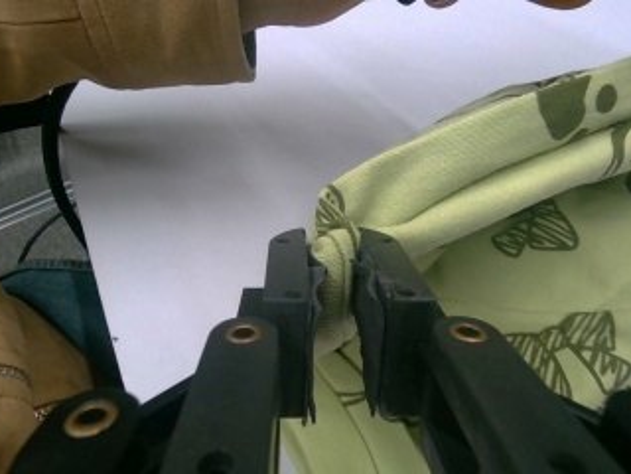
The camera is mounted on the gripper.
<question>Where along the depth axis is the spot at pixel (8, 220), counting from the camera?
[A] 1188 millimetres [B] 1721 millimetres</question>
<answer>A</answer>
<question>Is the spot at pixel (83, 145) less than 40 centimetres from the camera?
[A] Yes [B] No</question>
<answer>A</answer>
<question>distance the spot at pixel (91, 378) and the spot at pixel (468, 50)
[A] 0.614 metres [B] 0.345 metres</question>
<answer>B</answer>
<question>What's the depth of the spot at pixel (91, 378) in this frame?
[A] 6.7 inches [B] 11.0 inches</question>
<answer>B</answer>
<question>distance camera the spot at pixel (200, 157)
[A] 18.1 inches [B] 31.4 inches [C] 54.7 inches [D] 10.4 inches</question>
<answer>D</answer>
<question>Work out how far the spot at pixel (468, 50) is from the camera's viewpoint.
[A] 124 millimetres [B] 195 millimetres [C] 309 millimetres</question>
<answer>C</answer>
